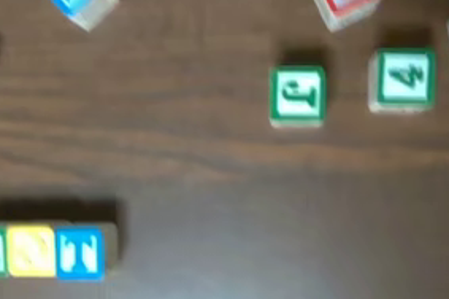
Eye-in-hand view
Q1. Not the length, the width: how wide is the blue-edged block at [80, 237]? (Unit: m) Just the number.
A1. 0.031

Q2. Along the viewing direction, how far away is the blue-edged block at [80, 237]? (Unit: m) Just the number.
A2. 0.309

